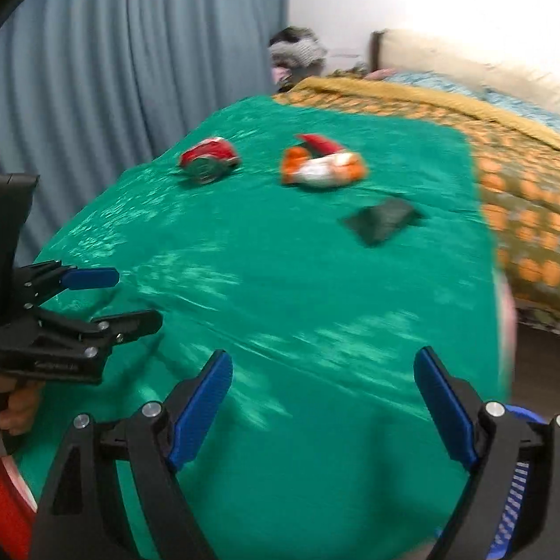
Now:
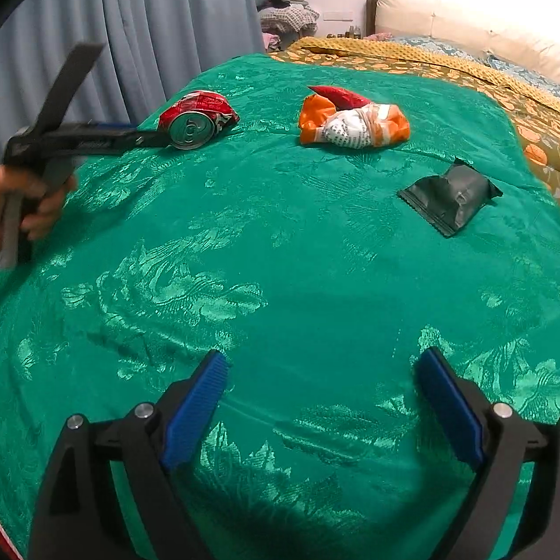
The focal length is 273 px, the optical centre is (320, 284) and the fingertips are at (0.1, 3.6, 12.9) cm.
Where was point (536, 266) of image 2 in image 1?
[439, 267]
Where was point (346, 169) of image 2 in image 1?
[312, 203]
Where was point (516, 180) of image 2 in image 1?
[450, 205]
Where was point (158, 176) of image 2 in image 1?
[179, 203]
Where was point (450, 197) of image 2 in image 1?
[376, 221]
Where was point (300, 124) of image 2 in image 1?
[282, 169]
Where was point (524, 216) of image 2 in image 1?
[443, 232]
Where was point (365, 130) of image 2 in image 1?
[327, 174]
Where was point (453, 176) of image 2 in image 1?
[387, 206]
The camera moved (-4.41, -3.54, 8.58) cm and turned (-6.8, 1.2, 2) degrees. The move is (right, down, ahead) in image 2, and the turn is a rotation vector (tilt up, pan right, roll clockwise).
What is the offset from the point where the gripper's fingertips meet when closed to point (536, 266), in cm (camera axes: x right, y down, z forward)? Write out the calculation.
Same point in image 1: (439, 267)
Lens distortion: too large to triangulate
Estimated depth: about 14.3 cm
Right of the camera: about 14.8 cm
Down from the camera: about -1.2 cm
From the fingertips = (right, down, depth) - fingertips = (14.8, -1.2, 14.3) - (0.1, 3.6, 12.9) = (14.7, -4.8, 1.4) cm
Between the fingers? no
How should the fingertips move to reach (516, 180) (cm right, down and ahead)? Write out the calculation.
Same point in image 1: (450, 205)
Lens distortion: too large to triangulate
Estimated depth: about 20.7 cm
Right of the camera: about 19.8 cm
Down from the camera: about -10.5 cm
From the fingertips = (right, down, depth) - fingertips = (19.8, -10.5, 20.7) - (0.1, 3.6, 12.9) = (19.7, -14.1, 7.8) cm
Between the fingers? no
